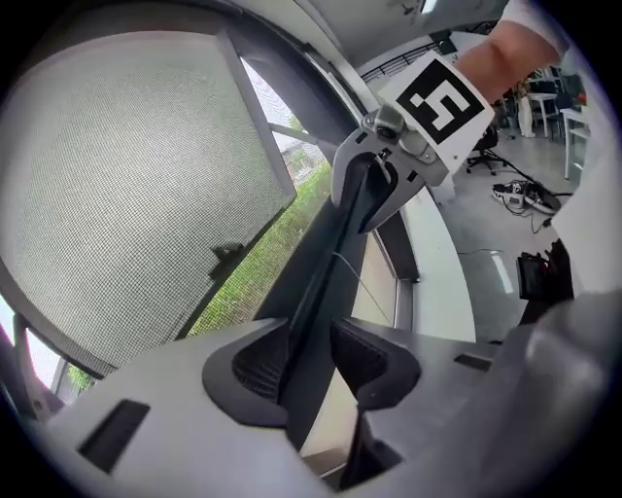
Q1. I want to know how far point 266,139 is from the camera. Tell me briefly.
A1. 46.5cm, roughly.

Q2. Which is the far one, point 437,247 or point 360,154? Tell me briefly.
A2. point 437,247

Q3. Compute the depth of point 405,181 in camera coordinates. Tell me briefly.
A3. Looks like 13.5cm.

